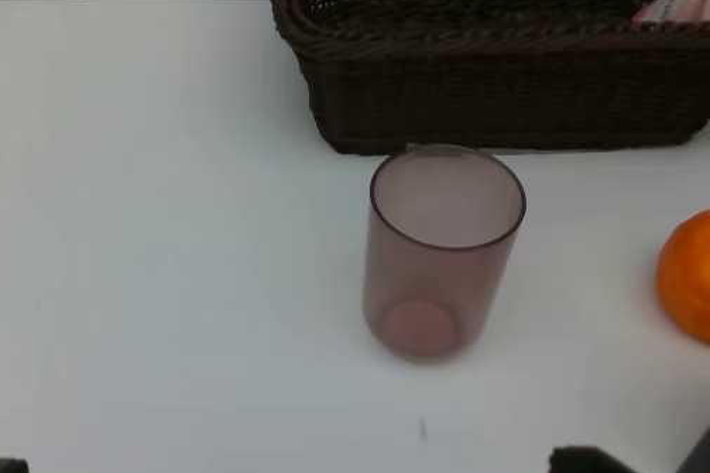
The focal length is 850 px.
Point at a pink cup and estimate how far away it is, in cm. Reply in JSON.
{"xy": [442, 252], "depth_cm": 36.3}
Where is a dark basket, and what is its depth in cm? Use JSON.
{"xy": [484, 96], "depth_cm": 49.2}
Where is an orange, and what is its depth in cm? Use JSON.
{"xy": [689, 273], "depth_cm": 43.0}
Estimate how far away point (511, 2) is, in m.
0.616
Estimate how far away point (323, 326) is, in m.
0.453
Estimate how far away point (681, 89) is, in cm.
48.8
